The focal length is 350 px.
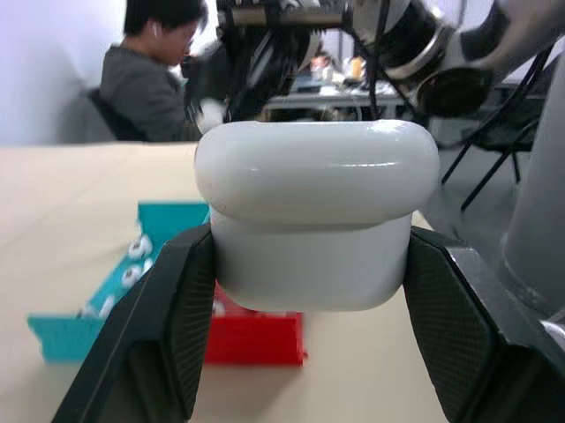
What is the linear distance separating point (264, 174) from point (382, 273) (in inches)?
1.53

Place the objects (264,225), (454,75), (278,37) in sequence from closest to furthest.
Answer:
(264,225), (278,37), (454,75)

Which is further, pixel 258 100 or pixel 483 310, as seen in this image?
pixel 258 100

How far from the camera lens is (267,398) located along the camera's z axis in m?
0.19

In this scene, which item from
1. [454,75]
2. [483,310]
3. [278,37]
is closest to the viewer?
[483,310]

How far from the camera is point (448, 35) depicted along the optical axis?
0.30 metres

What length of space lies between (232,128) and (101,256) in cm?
30.4

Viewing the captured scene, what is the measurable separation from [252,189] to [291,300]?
3.1 centimetres

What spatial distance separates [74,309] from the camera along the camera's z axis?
0.26m

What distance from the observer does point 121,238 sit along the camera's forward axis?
0.36 m

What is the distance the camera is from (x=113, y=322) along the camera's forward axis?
62 millimetres

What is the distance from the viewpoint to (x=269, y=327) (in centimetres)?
18.7

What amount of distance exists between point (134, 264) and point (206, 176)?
261 millimetres

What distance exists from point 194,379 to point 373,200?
5.3 cm

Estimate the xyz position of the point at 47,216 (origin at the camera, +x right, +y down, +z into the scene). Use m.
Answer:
(-0.284, 0.005, 0.426)

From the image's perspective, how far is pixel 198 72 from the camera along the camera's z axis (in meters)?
0.21

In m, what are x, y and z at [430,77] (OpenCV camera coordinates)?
(0.139, -0.124, 0.319)

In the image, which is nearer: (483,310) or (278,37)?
(483,310)

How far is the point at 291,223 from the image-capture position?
79mm

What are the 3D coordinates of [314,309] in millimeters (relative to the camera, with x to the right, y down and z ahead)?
(9, 25, 89)

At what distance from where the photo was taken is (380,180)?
72 mm

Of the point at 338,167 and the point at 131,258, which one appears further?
the point at 131,258
